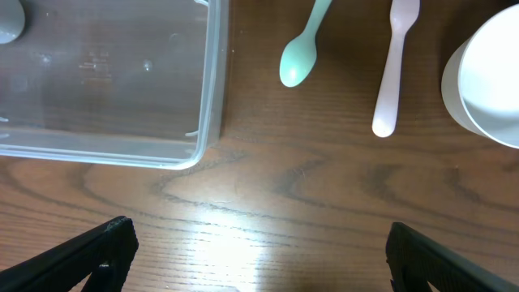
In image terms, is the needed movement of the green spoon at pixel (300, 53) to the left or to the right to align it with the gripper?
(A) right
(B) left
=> B
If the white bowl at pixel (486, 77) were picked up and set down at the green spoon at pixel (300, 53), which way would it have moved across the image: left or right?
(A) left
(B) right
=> A
